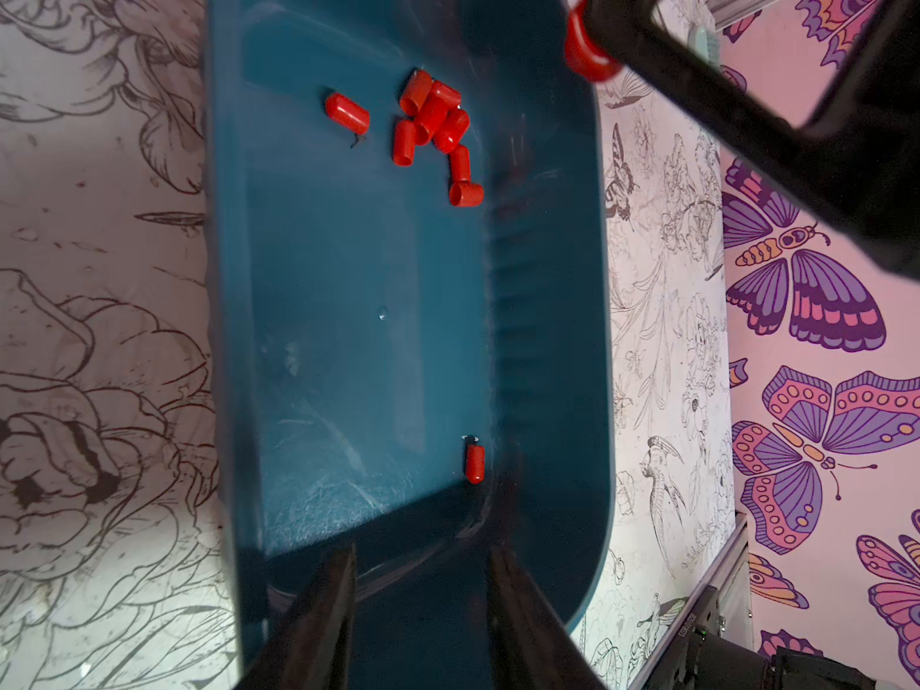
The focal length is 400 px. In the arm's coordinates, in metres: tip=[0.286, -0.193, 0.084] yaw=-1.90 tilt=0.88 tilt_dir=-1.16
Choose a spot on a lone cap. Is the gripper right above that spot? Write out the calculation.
Lone cap: at (475, 462)
Spot straight below the gripper: (296, 505)
Offset right in the picture ≈ 0.094 m
Offset up in the picture ≈ 0.004 m
Picture right, in the arm's axes = (cos(yaw), sin(yaw)) = (cos(-1.90), sin(-1.90)) = (-0.323, -0.946)
Picture up, in the arm's axes = (-sin(yaw), cos(yaw)) = (0.946, -0.323)
Move = offset right × picture right + offset up × picture up = 0.094 × (-0.323, -0.946) + 0.004 × (0.946, -0.323) = (-0.027, -0.090) m
Goal = tip + move = (0.286, -0.193) + (-0.027, -0.090) = (0.259, -0.283) m
Length of the move = √((-0.027)² + (-0.090)²) = 0.094 m
Lined up (within 0.02 m)? 0.094 ≥ 0.02, so no
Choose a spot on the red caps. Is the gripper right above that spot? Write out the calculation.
Red caps: at (432, 116)
Spot straight below the gripper: (296, 505)
Offset right in the picture ≈ 0.057 m
Offset up in the picture ≈ 0.160 m
Picture right, in the arm's axes = (cos(yaw), sin(yaw)) = (cos(-1.90), sin(-1.90)) = (-0.323, -0.946)
Picture up, in the arm's axes = (-sin(yaw), cos(yaw)) = (0.946, -0.323)
Move = offset right × picture right + offset up × picture up = 0.057 × (-0.323, -0.946) + 0.160 × (0.946, -0.323) = (0.133, -0.106) m
Goal = tip + move = (0.286, -0.193) + (0.133, -0.106) = (0.419, -0.299) m
Length of the move = √(0.133² + (-0.106)²) = 0.170 m
Lined up (within 0.02 m)? 0.170 ≥ 0.02, so no
